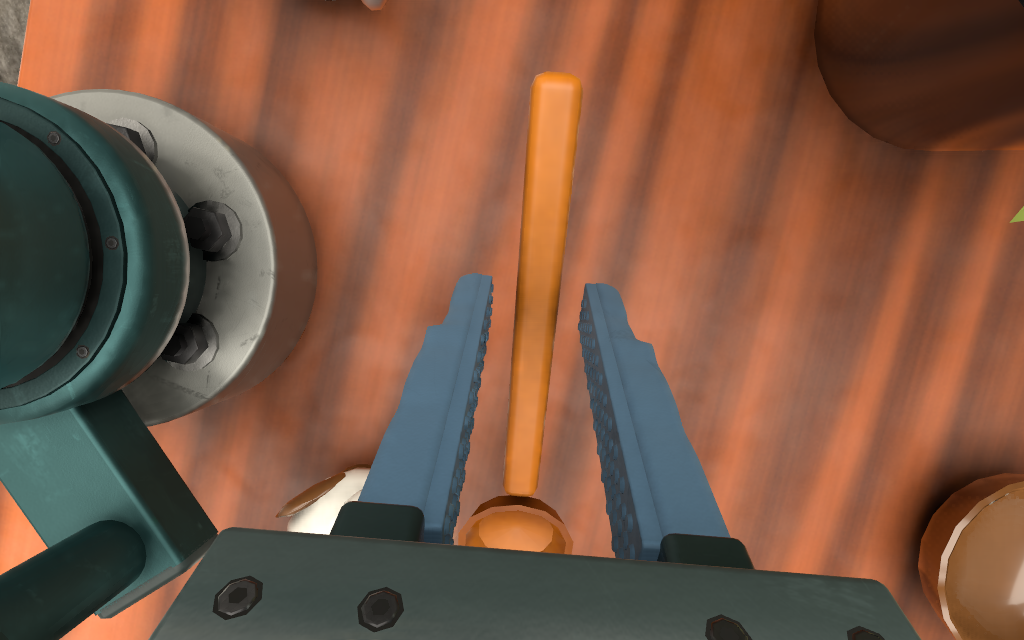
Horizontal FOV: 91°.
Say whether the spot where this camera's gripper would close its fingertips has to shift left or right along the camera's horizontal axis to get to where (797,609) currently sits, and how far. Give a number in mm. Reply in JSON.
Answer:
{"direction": "right", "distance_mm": 24}

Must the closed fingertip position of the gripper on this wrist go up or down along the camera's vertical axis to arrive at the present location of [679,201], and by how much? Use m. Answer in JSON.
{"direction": "up", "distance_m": 0.055}

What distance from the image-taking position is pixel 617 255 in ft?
0.85

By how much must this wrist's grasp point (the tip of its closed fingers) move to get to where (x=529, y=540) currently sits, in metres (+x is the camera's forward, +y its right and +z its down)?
(0.049, -0.001, 0.101)

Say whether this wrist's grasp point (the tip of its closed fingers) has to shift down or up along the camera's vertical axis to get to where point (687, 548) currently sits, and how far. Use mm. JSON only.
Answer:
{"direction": "down", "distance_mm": 39}

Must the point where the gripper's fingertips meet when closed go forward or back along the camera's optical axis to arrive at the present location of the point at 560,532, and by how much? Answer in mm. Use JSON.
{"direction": "forward", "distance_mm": 34}

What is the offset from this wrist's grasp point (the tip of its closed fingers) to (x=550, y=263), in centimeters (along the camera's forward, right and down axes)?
(-1.6, 0.3, -1.1)

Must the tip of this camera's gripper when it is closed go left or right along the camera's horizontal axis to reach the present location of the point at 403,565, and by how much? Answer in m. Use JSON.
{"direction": "left", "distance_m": 0.021}

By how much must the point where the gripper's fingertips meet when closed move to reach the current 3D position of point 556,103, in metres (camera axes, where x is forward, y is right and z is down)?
(-0.037, 0.003, -0.050)

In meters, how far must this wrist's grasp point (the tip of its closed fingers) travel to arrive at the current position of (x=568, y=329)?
0.10

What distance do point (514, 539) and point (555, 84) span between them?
17.9cm

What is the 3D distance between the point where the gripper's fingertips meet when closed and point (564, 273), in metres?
0.10

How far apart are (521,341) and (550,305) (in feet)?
0.05

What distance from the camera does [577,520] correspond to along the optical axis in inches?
10.62

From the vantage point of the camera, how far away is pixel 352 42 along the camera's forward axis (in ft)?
0.83

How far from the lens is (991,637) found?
25.7 cm

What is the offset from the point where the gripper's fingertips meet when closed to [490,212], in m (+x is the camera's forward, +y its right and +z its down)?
(0.091, -0.019, -0.049)

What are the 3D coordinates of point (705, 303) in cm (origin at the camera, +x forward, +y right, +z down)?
(26.1, 10.1, -0.9)

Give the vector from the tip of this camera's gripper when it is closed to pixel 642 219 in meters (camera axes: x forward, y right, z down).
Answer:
(0.091, 0.059, -0.046)
